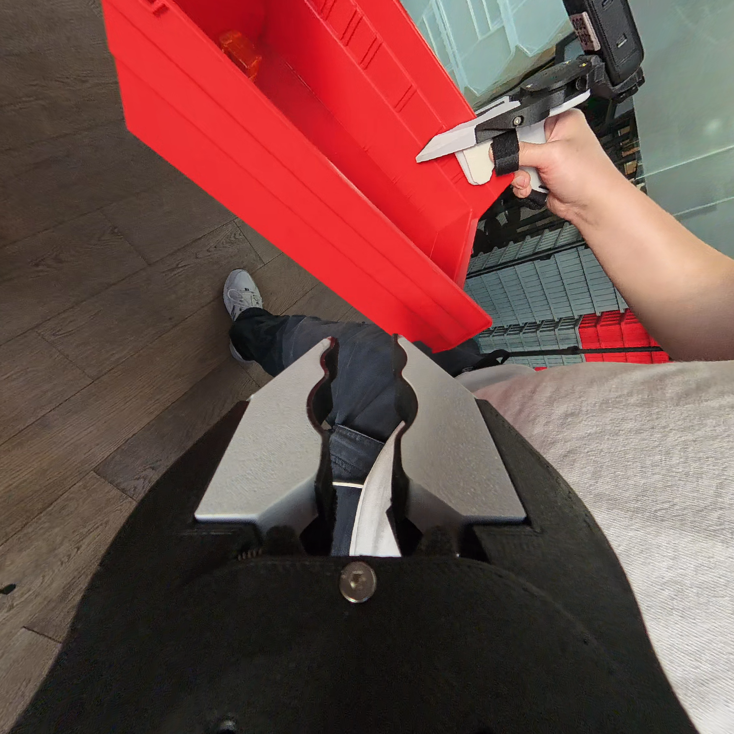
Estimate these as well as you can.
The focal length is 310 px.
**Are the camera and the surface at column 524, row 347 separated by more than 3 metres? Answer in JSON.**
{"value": false}

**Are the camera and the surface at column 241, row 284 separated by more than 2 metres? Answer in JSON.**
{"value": false}

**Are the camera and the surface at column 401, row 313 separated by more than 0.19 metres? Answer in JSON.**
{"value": true}

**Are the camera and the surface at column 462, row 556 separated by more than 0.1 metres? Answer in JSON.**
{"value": false}

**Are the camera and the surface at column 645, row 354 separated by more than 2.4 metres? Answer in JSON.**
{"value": false}

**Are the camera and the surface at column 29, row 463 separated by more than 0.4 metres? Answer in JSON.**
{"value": true}

